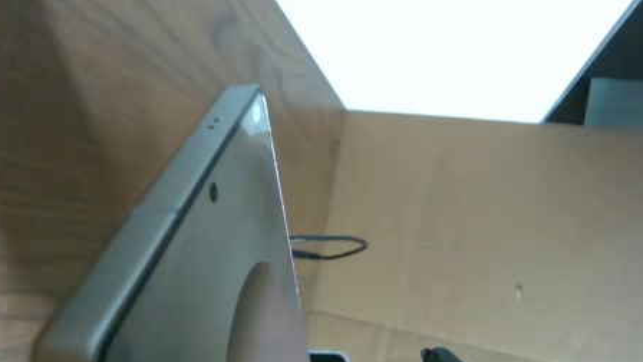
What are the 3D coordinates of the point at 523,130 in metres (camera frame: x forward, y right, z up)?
(0.867, 0.358, 0.089)

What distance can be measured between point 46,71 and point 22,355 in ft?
0.55

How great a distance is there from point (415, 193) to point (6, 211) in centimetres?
74.7

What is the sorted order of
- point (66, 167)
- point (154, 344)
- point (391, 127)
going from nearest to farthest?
point (154, 344) < point (66, 167) < point (391, 127)

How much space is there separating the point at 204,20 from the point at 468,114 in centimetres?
61.4

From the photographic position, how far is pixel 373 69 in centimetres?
75.1

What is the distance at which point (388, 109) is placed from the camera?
0.94 m

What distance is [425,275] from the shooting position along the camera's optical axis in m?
0.86

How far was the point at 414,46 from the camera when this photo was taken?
25.56 inches

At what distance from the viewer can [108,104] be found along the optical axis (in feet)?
1.00

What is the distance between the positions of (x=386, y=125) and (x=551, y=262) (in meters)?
0.38

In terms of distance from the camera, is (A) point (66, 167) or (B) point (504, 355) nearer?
(A) point (66, 167)

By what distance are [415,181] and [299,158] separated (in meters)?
0.28

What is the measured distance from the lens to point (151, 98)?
35.0 centimetres

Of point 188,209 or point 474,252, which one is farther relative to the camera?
point 474,252

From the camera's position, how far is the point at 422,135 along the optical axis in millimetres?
917

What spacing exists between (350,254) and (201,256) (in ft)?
2.78

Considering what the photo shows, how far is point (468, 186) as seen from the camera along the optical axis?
875 mm

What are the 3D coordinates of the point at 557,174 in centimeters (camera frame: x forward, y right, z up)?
(83.6, 40.5, 1.0)

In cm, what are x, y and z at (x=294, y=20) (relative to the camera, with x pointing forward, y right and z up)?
(61.5, -3.6, 20.6)

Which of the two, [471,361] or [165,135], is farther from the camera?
[471,361]

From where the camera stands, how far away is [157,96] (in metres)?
0.36

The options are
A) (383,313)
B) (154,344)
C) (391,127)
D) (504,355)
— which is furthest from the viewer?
(391,127)
